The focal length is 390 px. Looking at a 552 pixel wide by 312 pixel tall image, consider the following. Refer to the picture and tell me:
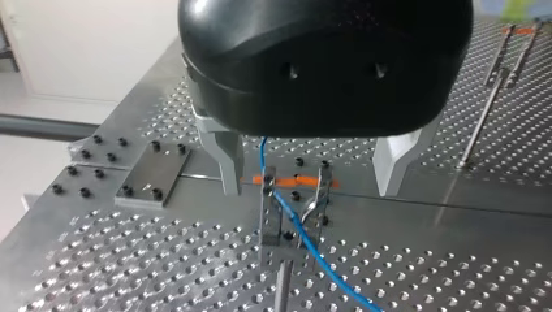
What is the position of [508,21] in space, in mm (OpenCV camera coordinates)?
(537, -347, 935)

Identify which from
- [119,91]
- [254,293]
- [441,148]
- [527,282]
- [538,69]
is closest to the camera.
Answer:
[254,293]

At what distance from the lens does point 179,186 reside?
42.1 cm

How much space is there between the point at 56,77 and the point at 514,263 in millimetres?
1916

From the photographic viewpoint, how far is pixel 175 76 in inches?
24.38

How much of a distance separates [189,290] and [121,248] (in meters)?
0.077

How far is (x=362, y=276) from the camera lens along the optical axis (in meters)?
0.344

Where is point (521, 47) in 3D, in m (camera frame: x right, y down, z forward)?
(0.488, -0.245, 0.803)

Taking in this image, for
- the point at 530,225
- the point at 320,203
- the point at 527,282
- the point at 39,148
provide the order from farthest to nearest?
the point at 39,148 > the point at 530,225 > the point at 527,282 > the point at 320,203

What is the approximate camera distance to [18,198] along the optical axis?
4.579ft

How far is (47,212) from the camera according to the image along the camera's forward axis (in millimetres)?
381

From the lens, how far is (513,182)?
45.9 centimetres

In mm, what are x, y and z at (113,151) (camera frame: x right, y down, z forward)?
(-193, -20, 460)

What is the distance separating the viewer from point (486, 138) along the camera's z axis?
529mm

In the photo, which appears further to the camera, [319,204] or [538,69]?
[538,69]

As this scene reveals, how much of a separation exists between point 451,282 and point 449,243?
4.7cm

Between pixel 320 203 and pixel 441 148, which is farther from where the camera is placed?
pixel 441 148

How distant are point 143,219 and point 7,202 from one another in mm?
1293

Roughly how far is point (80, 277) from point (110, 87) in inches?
64.13

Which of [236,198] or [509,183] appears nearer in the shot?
[236,198]

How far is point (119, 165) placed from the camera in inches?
17.38

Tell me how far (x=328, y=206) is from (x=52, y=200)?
0.907 ft

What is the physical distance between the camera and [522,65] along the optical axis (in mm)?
399
